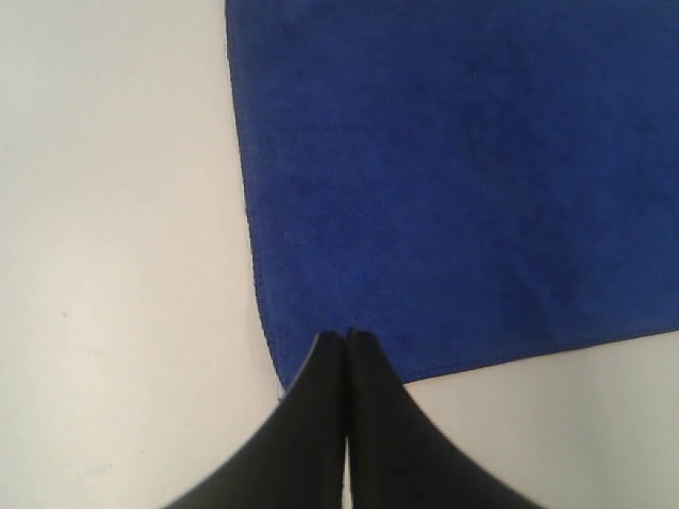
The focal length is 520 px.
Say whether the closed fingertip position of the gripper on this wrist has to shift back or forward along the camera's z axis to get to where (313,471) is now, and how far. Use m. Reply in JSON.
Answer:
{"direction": "back", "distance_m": 0.053}

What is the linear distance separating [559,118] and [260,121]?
19.4 centimetres

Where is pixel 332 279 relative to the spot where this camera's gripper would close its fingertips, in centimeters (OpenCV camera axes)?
(-0.5, -0.4, 18.5)

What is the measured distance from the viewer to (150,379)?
289 mm

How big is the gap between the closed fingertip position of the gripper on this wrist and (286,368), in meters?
0.182

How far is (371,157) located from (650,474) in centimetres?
25.3

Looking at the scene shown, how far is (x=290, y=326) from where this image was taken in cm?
29.8

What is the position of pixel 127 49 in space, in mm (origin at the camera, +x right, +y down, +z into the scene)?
(-132, -114, 331)

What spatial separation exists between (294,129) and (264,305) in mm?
109

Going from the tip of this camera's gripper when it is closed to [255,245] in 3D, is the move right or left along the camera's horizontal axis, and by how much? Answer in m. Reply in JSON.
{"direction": "left", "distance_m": 0.050}

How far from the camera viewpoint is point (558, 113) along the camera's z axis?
344 millimetres

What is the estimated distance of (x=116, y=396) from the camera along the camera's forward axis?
0.933ft

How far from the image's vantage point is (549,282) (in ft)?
1.048

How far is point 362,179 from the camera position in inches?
12.63

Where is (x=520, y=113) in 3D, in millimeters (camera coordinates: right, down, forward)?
(119, -76, 343)

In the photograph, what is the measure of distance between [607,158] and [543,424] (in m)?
0.171

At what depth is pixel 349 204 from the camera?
316 millimetres

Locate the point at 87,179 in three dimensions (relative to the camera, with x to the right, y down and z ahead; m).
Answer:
(-0.147, -0.030, 0.309)

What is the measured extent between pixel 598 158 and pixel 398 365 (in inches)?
7.31

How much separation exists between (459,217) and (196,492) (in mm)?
280

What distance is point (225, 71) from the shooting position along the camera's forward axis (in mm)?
337

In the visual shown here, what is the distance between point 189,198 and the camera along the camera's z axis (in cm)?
31.5
